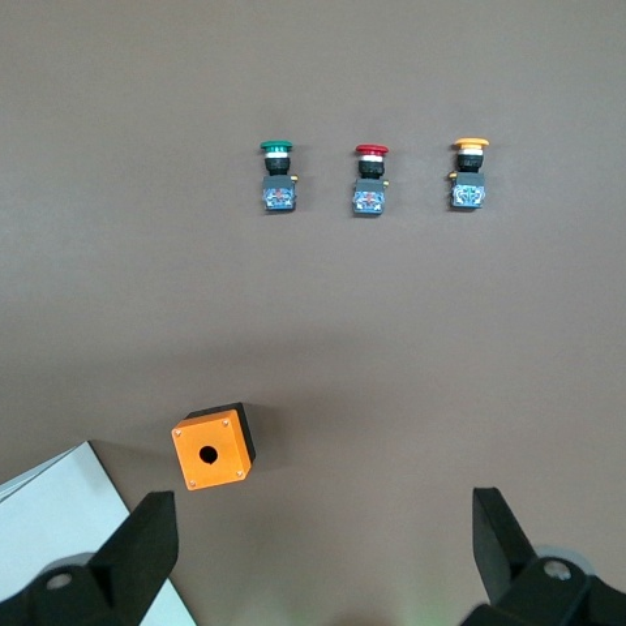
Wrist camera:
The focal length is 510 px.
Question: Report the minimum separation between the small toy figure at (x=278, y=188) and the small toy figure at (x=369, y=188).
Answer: 6.7 cm

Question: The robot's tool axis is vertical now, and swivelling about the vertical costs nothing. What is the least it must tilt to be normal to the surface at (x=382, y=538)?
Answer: 0 deg

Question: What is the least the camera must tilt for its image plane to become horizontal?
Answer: 10 deg

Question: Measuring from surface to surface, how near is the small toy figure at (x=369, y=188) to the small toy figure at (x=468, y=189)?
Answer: 7.3 cm

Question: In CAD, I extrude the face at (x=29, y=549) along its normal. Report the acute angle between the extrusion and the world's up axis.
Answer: 87 deg

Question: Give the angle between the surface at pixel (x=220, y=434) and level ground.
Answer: 3 deg

